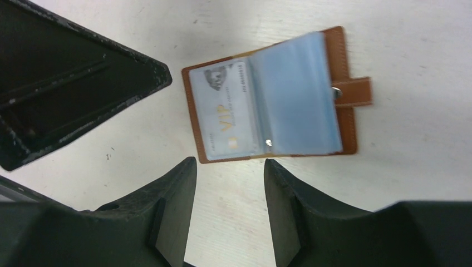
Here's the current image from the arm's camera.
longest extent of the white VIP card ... 94 mm
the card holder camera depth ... 189 mm
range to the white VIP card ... 234 mm
